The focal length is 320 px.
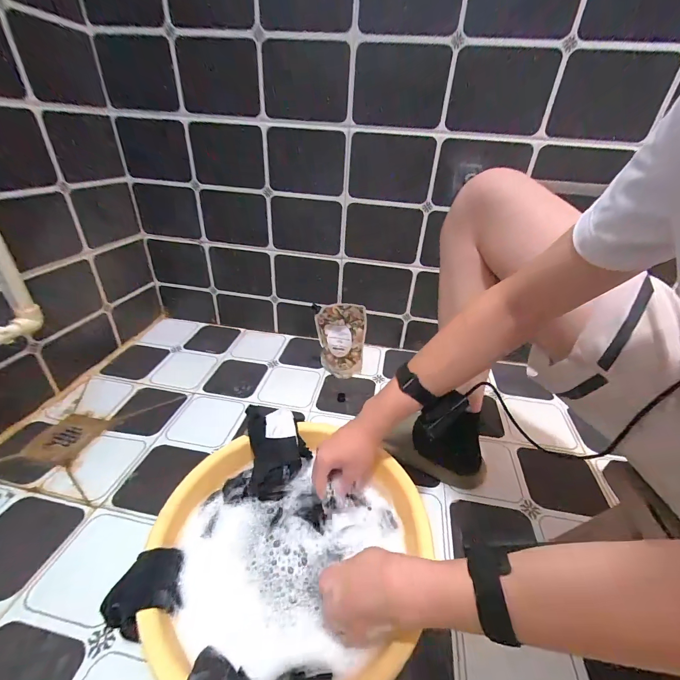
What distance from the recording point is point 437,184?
72.8cm

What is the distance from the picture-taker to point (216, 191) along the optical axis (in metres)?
0.833

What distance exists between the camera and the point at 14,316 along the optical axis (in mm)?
645

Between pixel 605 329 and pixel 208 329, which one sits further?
pixel 208 329

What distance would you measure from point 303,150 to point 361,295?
1.263ft

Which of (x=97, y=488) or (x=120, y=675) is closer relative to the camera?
(x=120, y=675)

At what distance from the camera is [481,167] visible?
0.700 metres

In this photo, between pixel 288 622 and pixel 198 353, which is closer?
pixel 288 622

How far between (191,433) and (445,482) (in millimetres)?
537

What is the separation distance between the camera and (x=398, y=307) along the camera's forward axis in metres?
0.915

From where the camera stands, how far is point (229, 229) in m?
0.912

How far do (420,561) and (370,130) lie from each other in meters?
0.773

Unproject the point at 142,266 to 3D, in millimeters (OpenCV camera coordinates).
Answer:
(-590, -222, 972)

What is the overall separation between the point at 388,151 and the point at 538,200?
348mm

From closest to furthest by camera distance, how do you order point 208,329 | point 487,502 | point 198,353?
point 487,502 < point 198,353 < point 208,329

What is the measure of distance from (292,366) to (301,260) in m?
0.297

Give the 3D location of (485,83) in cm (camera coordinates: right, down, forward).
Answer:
(27.8, -49.0, 61.1)

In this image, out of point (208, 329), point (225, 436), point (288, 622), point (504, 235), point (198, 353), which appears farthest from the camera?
point (208, 329)

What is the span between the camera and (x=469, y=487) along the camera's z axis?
0.611m

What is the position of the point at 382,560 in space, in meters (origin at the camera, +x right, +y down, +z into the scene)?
(0.042, 0.214, 0.318)

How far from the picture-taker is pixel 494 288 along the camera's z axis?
38.8cm

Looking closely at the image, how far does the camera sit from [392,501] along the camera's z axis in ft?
1.571

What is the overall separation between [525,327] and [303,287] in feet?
2.211
